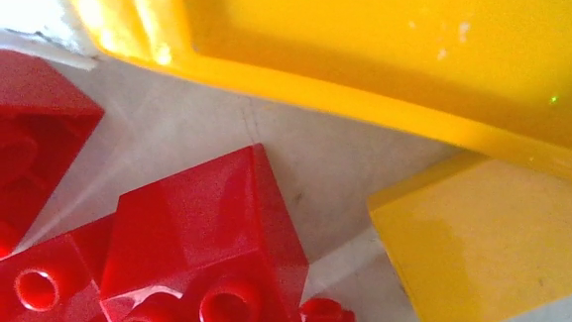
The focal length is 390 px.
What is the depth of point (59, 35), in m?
0.086
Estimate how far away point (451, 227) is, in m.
0.073
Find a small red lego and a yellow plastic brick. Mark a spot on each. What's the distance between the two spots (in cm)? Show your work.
Small red lego: pixel (208, 266), depth ≈ 6.5 cm
Yellow plastic brick: pixel (490, 239), depth ≈ 7.3 cm
Difference in the image plane ≈ 5.1 cm
Depth difference = 7.3 - 6.5 = 0.8 cm
Distance = sqrt(difference in the image plane^2 + depth difference^2) = sqrt(5.1^2 + 0.8^2) = 5.2 cm
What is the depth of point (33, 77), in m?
0.079
